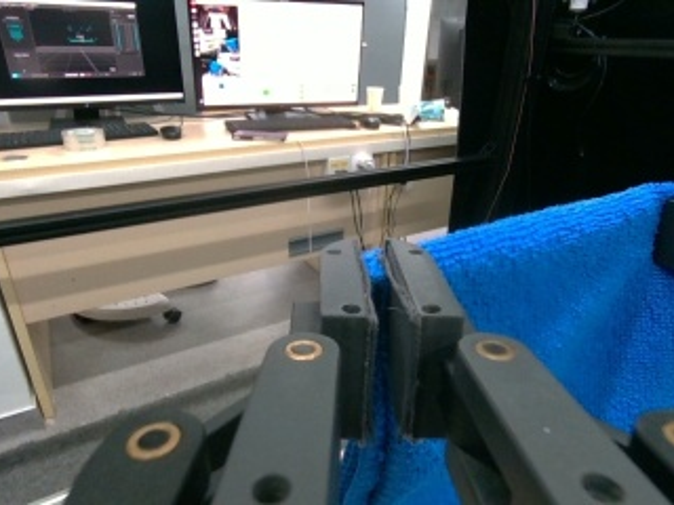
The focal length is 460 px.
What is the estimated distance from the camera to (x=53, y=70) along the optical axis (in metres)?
1.319

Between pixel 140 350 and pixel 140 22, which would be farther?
pixel 140 350

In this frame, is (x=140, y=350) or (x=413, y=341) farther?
(x=140, y=350)

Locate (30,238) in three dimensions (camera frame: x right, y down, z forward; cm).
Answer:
(-56.5, -2.5, 82.0)

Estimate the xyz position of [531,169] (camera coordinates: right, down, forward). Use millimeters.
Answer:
(604, -259, 1435)

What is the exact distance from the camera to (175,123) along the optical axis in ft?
4.844

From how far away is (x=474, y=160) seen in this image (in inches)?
52.58

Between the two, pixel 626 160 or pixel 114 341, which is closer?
pixel 626 160

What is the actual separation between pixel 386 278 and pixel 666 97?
1.373 metres

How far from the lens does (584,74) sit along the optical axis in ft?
4.167

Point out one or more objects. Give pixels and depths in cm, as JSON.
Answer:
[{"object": "cloth", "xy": [552, 306], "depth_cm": 14.6}]

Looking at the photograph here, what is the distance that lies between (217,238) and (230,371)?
18.13 inches

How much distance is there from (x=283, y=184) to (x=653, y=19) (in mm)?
967

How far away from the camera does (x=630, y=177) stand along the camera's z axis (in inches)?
50.60

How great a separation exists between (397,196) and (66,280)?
108.4cm

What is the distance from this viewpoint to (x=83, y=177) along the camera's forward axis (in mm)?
1077

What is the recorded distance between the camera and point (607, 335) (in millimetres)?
167

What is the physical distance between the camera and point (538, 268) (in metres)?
0.137
